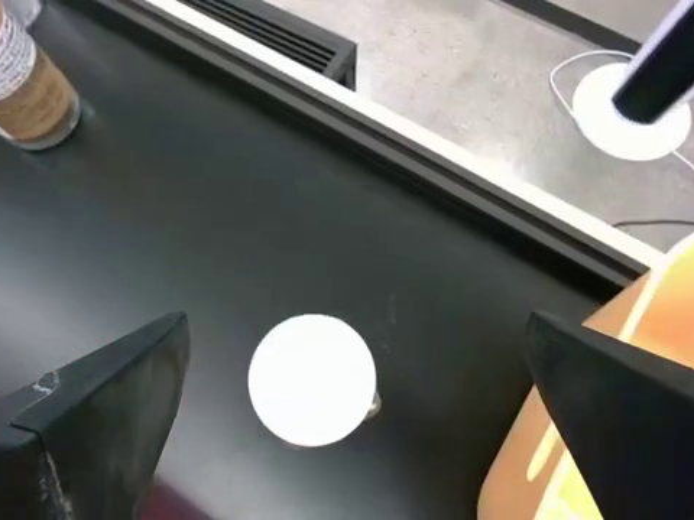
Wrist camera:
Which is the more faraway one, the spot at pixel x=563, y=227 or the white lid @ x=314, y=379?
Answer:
The spot at pixel x=563, y=227.
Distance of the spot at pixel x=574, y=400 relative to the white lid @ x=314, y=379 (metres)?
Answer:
About 0.095 metres.
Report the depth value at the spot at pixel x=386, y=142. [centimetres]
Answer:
About 30.6 centimetres.
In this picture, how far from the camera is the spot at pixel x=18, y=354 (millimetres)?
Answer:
About 277 millimetres.
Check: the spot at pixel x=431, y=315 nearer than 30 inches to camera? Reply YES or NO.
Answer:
YES.
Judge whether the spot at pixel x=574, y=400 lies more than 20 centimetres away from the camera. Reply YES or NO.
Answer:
NO.
